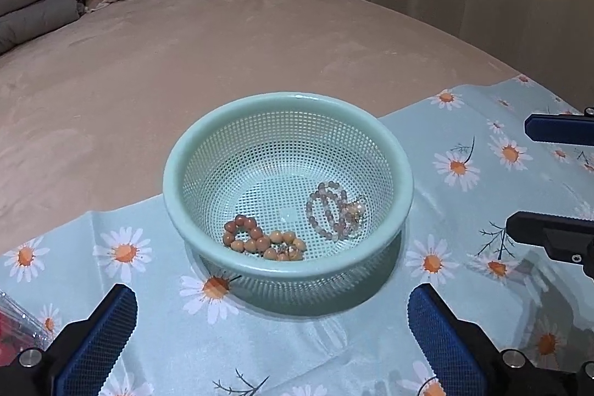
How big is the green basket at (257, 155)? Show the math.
Physical size ≈ 21.5 cm
Edges: (220, 107), (366, 280)
Size in the image = sqrt((366 - 220)^2 + (280 - 107)^2) = 226 px
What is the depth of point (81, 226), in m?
0.309
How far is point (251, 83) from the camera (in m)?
0.501
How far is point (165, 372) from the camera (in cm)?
23.0
